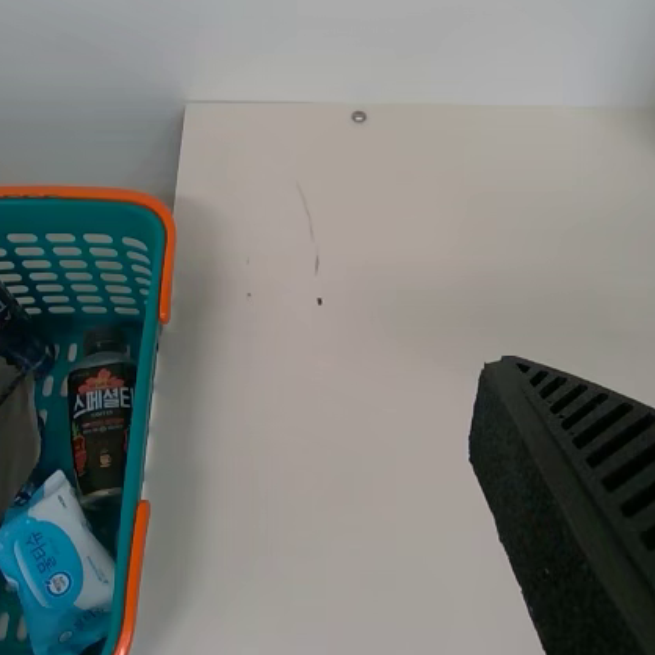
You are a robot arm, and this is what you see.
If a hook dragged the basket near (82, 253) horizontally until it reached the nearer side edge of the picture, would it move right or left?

left

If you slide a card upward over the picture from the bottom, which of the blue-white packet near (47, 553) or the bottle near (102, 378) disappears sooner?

the blue-white packet

